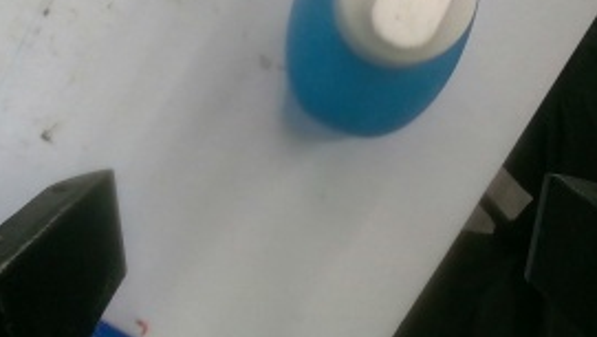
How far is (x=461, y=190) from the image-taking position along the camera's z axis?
31.0 cm

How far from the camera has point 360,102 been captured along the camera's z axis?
0.137m

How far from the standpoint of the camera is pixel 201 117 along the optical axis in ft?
0.974

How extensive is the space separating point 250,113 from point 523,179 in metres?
0.318

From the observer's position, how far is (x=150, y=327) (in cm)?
30.6

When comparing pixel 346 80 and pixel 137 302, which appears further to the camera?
pixel 137 302

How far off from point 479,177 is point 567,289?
0.753ft

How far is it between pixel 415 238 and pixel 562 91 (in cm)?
25.4

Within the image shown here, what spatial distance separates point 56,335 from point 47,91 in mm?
255

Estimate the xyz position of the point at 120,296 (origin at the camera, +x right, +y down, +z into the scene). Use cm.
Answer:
(-11.6, 8.3, 30.3)

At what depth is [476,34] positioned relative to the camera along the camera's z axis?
0.992 ft

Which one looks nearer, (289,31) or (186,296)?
(289,31)

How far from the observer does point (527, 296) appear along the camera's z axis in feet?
1.432

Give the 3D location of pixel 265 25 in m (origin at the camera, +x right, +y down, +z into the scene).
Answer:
(-0.021, -0.088, 0.295)

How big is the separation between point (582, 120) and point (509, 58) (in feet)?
0.643

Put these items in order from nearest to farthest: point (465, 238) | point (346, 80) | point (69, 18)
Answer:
point (346, 80), point (69, 18), point (465, 238)

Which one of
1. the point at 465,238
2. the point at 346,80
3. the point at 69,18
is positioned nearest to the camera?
the point at 346,80

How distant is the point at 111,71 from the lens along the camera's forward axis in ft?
0.956

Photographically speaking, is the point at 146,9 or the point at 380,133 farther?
the point at 146,9

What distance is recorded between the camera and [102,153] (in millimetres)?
295

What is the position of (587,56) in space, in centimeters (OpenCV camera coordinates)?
(26.6, -10.4, 45.3)

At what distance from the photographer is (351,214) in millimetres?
307

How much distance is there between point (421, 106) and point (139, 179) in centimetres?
20.7
